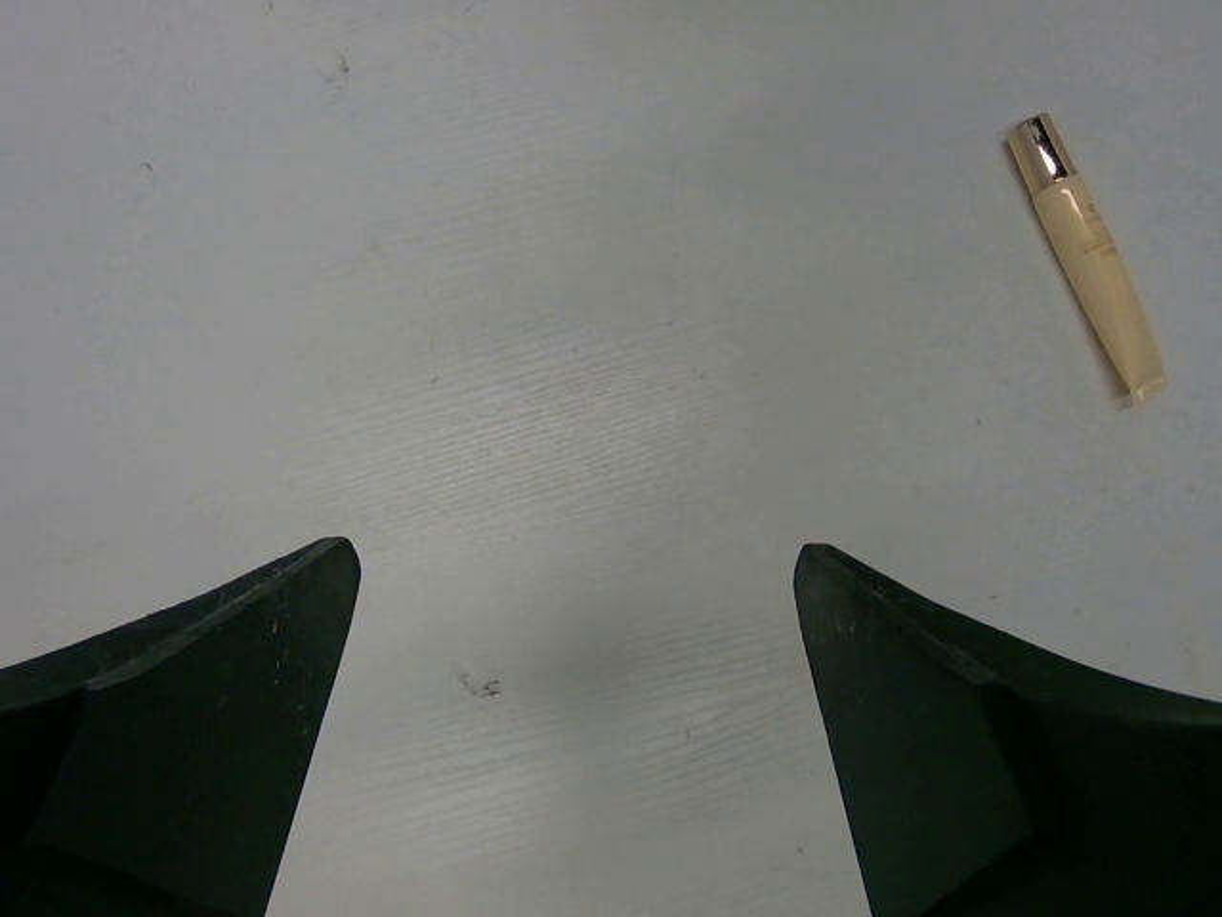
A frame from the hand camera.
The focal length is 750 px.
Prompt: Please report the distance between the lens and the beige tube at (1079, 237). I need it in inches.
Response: Its depth is about 12 inches.

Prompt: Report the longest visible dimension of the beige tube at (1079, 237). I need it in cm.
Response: Best guess, 12 centimeters.

